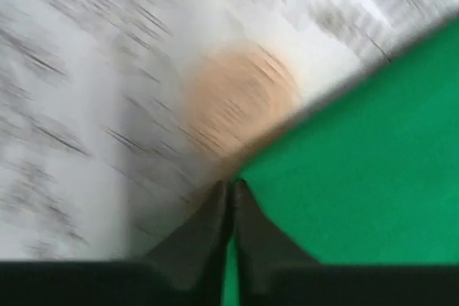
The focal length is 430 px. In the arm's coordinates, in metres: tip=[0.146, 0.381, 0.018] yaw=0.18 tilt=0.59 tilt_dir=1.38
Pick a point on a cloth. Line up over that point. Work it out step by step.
Cloth: at (446, 161)
Spot straight below the gripper: (228, 188)
Gap right in the picture ~ 0.086 m
Gap up in the picture ~ 0.002 m
Picture right, in the arm's axes = (cos(yaw), sin(yaw)) = (cos(0.18), sin(0.18)) = (0.984, 0.179)
Picture up, in the arm's axes = (-sin(yaw), cos(yaw)) = (-0.179, 0.984)
Move = gap right * picture right + gap up * picture up = 0.086 * (0.984, 0.179) + 0.002 * (-0.179, 0.984) = (0.084, 0.017) m
Goal = tip + move = (0.146, 0.381) + (0.084, 0.017) = (0.230, 0.398) m
Length of the move = sqrt(0.084**2 + 0.017**2) = 0.086 m
Lined up already (within 0.02 m)? 0.086 >= 0.02, so no
